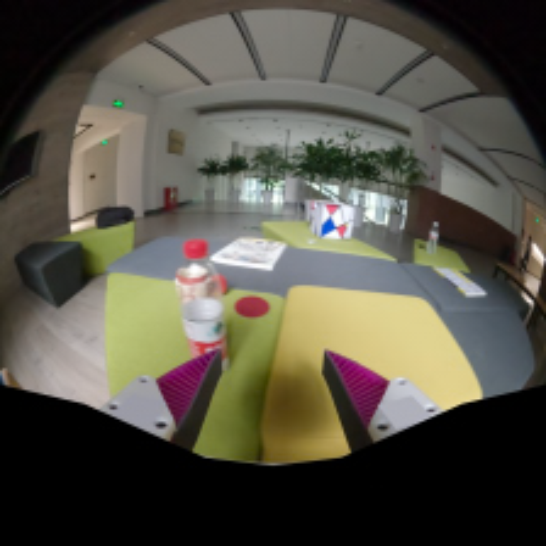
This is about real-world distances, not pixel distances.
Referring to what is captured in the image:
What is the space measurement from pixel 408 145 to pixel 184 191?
7099 mm

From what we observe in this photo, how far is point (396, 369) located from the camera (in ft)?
0.984

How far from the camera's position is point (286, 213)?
4.898m

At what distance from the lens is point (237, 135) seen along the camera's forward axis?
22.725 ft

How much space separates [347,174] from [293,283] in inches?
147.82

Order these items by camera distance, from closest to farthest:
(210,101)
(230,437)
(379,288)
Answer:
(230,437) < (379,288) < (210,101)

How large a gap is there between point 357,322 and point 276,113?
6.288 m

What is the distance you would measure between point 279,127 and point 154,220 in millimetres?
5382

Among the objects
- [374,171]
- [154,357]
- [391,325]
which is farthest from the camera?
[374,171]

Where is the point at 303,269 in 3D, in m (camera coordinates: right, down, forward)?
(0.113, -0.011, 0.801)

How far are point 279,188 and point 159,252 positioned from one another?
598.5 centimetres

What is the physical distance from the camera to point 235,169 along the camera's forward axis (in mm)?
5724

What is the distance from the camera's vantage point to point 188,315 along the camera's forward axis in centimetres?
27.5

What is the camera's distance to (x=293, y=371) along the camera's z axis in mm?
310

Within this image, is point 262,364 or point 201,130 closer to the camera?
point 262,364

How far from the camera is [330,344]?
14.41 inches

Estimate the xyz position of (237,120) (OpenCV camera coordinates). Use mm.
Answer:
(-1185, -5027, 5676)

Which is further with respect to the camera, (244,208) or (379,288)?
(244,208)

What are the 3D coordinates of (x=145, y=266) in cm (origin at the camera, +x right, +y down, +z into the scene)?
(-49.9, -2.1, 72.2)

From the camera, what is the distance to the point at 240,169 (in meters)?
5.722

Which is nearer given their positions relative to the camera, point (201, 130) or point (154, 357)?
point (154, 357)

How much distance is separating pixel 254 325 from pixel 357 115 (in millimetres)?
6294

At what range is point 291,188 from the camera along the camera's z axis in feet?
18.247
